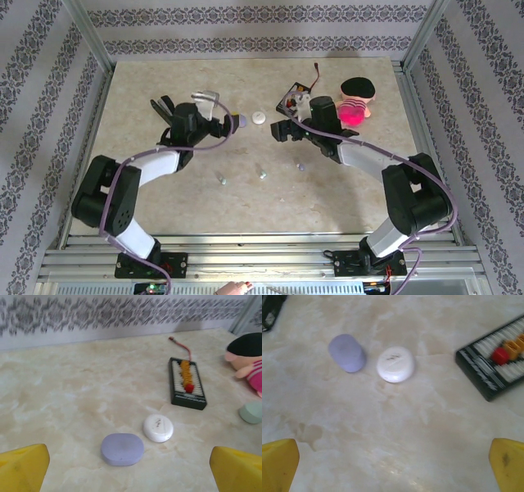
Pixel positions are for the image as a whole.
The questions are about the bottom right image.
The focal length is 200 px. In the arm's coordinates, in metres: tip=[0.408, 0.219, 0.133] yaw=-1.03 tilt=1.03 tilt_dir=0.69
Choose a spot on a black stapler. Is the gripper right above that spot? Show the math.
Black stapler: pixel (266, 303)
Going straight down, the gripper lands at: (423, 472)
Offset right in the picture ≈ -0.267 m
Offset up in the picture ≈ 0.291 m
Picture right, in the arm's axes = (cos(yaw), sin(yaw)) = (cos(-1.03), sin(-1.03)) = (0.515, -0.857)
Picture up, in the arm's axes = (-sin(yaw), cos(yaw)) = (0.857, 0.515)
Move = offset right * picture right + offset up * picture up = -0.267 * (0.515, -0.857) + 0.291 * (0.857, 0.515) = (0.112, 0.379) m
New position = tip + move = (0.408, 0.219) + (0.112, 0.379) = (0.520, 0.598) m
Distance to move = sqrt(0.112^2 + 0.379^2) = 0.395 m
Lined up (within 0.02 m)? 0.395 >= 0.02, so no
